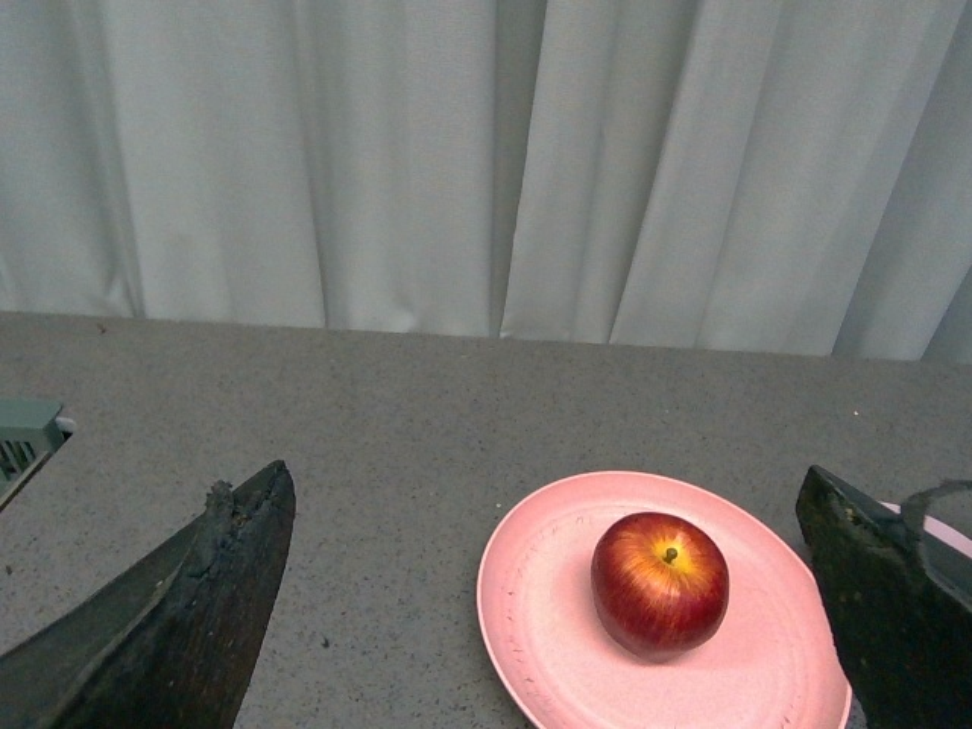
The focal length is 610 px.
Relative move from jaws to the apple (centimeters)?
8.8 cm right, 19.8 cm down and 15.7 cm forward.
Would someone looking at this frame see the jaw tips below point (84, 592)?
No.
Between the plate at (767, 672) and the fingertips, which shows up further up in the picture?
The fingertips.
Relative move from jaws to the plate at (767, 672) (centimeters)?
16.3 cm right, 27.4 cm down and 14.7 cm forward.
